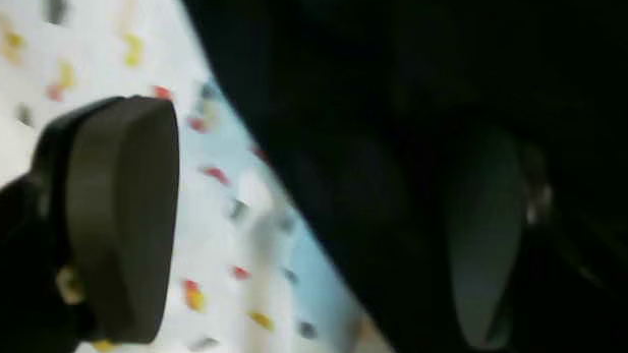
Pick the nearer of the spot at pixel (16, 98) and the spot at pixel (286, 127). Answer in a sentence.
The spot at pixel (286, 127) is closer to the camera.
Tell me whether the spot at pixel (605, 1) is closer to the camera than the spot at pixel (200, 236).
Yes
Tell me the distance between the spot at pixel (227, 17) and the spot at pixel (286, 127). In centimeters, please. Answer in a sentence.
They're about 3.7 cm apart.
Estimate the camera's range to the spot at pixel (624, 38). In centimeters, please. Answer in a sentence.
The camera is 14.5 cm from the spot at pixel (624, 38).
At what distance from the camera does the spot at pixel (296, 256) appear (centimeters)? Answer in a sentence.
It's about 18.6 cm away.
